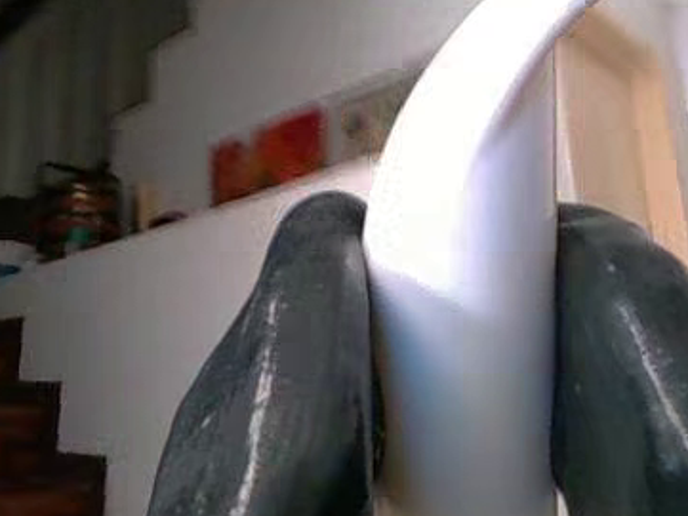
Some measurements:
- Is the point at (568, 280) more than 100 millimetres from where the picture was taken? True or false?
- False
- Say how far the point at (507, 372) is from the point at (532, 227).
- Taking depth into account, the point at (507, 372) and the point at (532, 227) are 15 millimetres apart.
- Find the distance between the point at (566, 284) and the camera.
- The camera is separated from the point at (566, 284) by 76 millimetres.
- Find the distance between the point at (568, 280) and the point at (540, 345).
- The distance from the point at (568, 280) to the point at (540, 345) is 7 millimetres.
